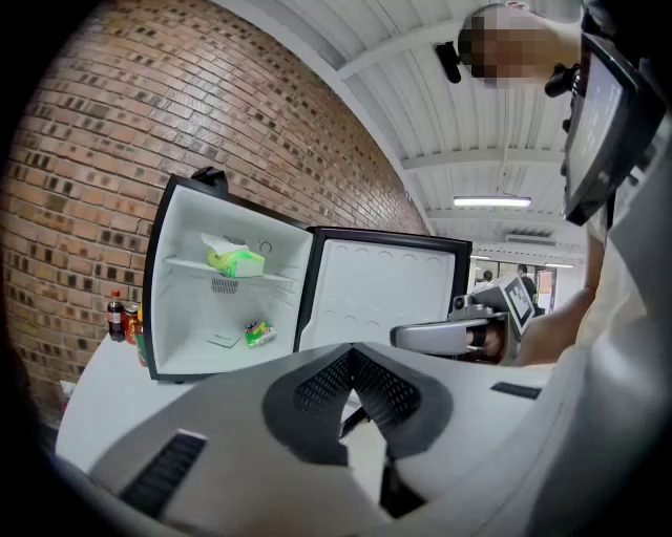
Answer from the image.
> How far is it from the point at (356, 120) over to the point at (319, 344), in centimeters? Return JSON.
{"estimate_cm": 160.2}
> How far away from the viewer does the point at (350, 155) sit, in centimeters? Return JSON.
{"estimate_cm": 108.0}
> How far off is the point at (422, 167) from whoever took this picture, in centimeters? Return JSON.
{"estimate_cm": 165.0}
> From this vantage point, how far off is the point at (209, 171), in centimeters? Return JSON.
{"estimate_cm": 33.2}
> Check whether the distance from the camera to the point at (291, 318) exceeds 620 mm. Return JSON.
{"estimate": false}
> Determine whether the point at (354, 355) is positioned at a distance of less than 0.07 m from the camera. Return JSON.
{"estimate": false}
